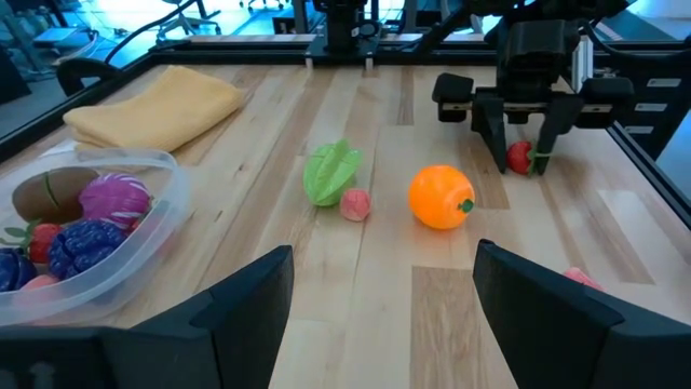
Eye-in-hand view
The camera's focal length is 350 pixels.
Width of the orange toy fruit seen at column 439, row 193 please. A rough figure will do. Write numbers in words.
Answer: Fifty-four millimetres
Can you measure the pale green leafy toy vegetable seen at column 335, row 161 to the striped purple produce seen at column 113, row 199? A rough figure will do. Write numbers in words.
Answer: One hundred ninety-two millimetres
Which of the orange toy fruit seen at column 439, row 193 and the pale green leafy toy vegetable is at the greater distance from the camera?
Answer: The pale green leafy toy vegetable
